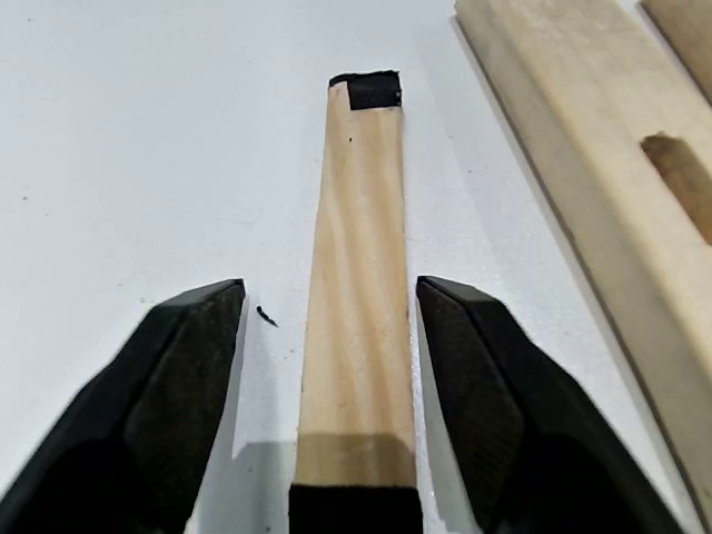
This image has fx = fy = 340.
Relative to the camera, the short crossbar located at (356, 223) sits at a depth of 97 millimetres.
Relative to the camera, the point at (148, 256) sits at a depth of 111 millimetres.
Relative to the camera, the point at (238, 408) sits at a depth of 92 millimetres.
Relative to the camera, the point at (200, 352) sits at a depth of 73 millimetres.
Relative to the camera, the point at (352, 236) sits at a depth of 97 millimetres.
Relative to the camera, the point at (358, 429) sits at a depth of 74 millimetres.
